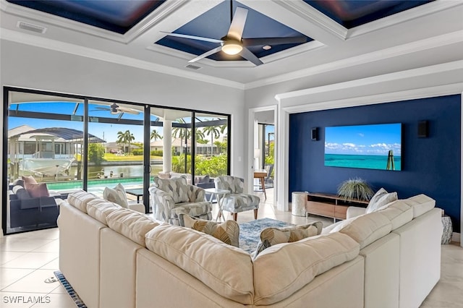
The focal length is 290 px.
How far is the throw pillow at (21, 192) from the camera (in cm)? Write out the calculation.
Endpoints: (14, 185), (25, 199)
Actual size ≈ 27.7 cm
Apparent size = √((25 - 14)² + (199 - 185)²) = 18 px
Distance = focal length · actual size / apparent size = 290 · 27.7 / 18 = 446.3 cm
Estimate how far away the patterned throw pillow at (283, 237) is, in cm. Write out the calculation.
Endpoints: (257, 245), (322, 222)
Actual size ≈ 37.5 cm
Apparent size = √((322 - 257)² + (245 - 222)²) = 69 px
Distance = focal length · actual size / apparent size = 290 · 37.5 / 69 = 157.6 cm
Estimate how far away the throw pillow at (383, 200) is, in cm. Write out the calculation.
Endpoints: (365, 209), (397, 194)
Actual size ≈ 37.3 cm
Apparent size = √((397 - 365)² + (209 - 194)²) = 35 px
Distance = focal length · actual size / apparent size = 290 · 37.3 / 35 = 309.1 cm
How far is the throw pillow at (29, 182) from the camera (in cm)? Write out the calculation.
Endpoints: (23, 182), (37, 182)
Actual size ≈ 22.2 cm
Apparent size = 37 - 23 = 14 px
Distance = focal length · actual size / apparent size = 290 · 22.2 / 14 = 459.9 cm
